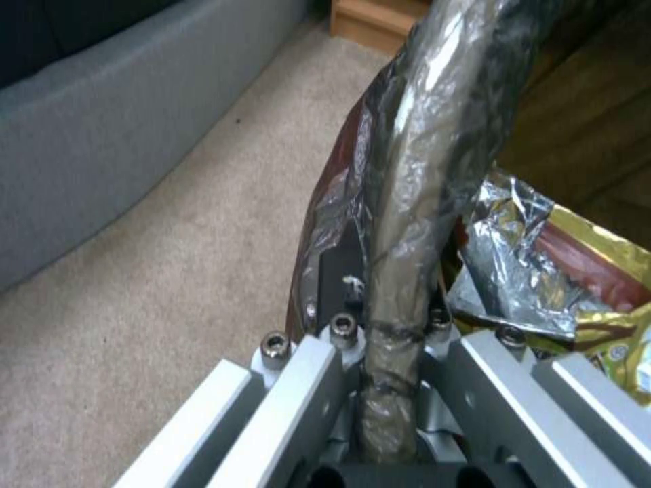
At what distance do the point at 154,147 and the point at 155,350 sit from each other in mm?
243

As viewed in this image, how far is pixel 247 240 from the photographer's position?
0.50 metres

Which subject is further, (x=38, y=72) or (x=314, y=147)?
(x=314, y=147)

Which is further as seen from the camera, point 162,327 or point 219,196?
point 219,196

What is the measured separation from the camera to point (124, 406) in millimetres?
355

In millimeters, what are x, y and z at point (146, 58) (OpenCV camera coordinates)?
(-245, -192, 444)

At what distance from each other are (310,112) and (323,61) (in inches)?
7.61

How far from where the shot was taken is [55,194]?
15.71 inches

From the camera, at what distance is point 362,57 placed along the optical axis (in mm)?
876

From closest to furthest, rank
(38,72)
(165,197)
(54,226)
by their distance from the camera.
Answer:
(38,72)
(54,226)
(165,197)

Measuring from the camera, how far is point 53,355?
14.69 inches

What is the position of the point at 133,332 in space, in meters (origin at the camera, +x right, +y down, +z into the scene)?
(-0.236, 0.080, 0.399)

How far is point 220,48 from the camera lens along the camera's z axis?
23.14 inches

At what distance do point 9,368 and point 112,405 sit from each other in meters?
0.12

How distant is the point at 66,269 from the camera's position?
1.423ft

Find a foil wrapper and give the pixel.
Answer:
(569, 277)

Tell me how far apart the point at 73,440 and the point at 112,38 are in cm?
36.2

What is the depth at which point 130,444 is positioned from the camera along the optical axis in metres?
0.34
